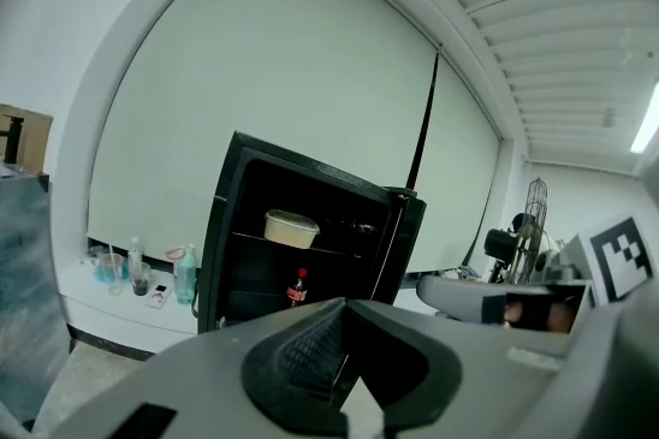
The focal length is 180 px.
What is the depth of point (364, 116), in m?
0.999
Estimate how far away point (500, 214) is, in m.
2.011
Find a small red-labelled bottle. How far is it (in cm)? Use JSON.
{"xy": [295, 294], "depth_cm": 51.0}
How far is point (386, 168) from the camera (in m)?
1.136
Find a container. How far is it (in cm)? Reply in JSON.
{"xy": [284, 227], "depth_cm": 34.2}
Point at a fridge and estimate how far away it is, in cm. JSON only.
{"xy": [362, 249], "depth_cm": 45.8}
